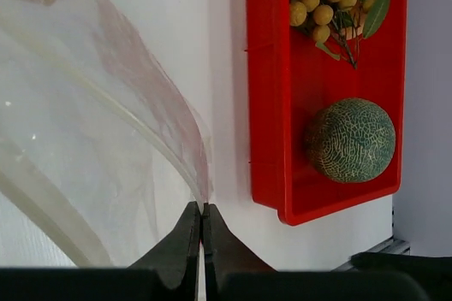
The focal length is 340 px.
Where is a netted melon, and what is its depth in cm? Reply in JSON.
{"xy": [350, 135], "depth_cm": 42.6}
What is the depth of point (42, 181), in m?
0.311
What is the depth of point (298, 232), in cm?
53.4
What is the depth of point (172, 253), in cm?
8.7
